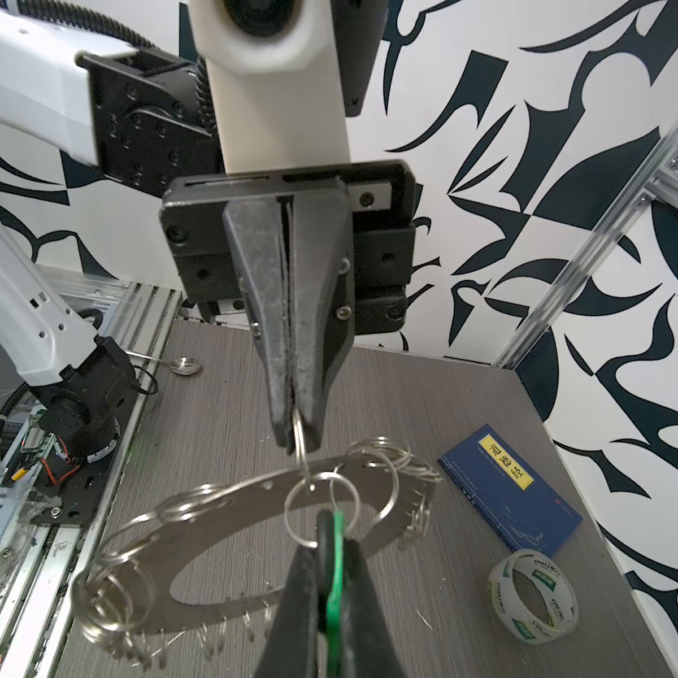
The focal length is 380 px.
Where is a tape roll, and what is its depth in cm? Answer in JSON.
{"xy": [534, 629], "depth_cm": 43.6}
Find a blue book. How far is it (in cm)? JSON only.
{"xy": [530, 516], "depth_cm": 56.6}
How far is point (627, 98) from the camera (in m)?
0.56
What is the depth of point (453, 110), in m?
0.55
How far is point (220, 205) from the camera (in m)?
0.14
